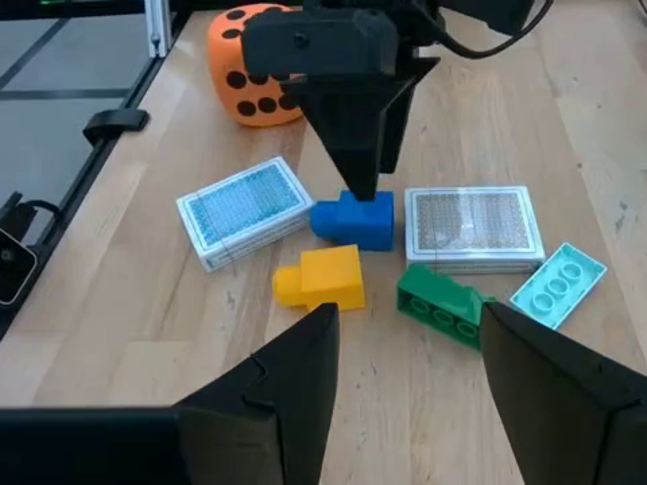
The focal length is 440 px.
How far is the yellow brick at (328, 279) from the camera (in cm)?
28.5
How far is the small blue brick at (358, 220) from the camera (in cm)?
30.4
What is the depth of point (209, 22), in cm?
54.6
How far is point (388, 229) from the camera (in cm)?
29.8
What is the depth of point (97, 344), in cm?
28.9
